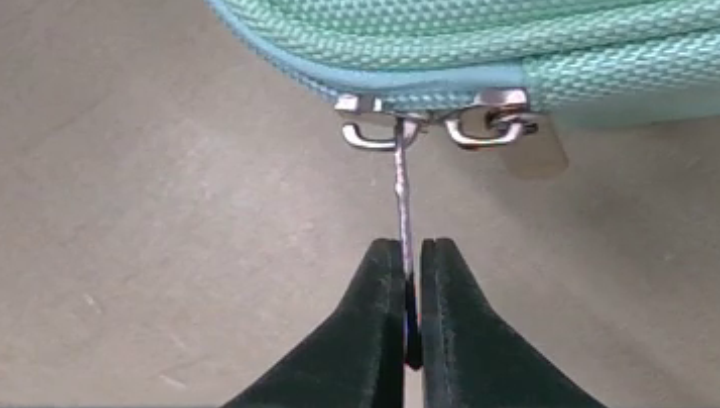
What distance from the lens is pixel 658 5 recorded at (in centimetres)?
11.0

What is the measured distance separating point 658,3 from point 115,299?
17.4cm

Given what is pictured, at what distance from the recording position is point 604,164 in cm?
20.1

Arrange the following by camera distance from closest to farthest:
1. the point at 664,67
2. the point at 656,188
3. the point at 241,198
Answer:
the point at 664,67 → the point at 656,188 → the point at 241,198

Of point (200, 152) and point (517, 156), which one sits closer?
point (517, 156)

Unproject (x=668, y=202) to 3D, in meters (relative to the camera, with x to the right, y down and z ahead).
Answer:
(0.071, 0.000, 0.197)

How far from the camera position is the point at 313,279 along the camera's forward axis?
0.734 ft

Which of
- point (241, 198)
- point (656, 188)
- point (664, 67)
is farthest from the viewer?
point (241, 198)

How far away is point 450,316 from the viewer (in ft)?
0.345

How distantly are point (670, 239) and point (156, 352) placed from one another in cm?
13.5

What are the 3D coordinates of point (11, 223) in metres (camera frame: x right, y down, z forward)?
(-0.095, 0.005, 0.248)

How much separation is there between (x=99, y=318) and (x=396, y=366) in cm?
16.8

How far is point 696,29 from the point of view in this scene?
0.110 metres

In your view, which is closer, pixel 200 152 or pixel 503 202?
pixel 503 202

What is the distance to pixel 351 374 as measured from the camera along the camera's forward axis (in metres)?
0.088

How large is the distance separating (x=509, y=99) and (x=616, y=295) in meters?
0.100

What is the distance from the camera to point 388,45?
0.383 ft

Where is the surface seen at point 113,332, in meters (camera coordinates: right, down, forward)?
(-0.065, 0.034, 0.241)

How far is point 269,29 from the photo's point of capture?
119mm

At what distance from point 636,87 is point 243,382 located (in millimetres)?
149

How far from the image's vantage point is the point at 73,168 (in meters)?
0.241

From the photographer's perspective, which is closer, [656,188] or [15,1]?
[656,188]

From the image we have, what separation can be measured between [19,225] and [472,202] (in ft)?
0.413
